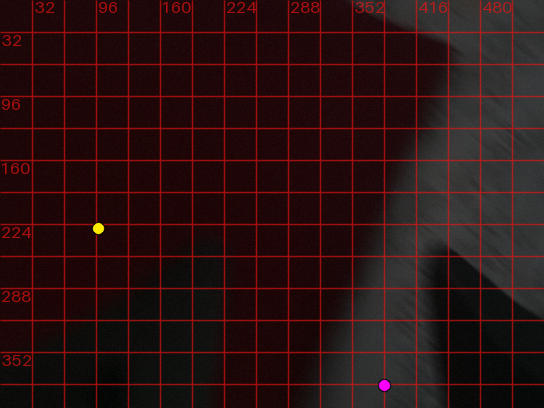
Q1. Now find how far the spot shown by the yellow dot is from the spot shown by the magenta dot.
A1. Looks like 10.3 centimeters.

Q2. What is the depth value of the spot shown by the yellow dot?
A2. Roughly 24.0 centimeters from the viewpoint.

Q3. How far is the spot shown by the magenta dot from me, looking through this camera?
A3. Its depth is about 23.9 centimeters.

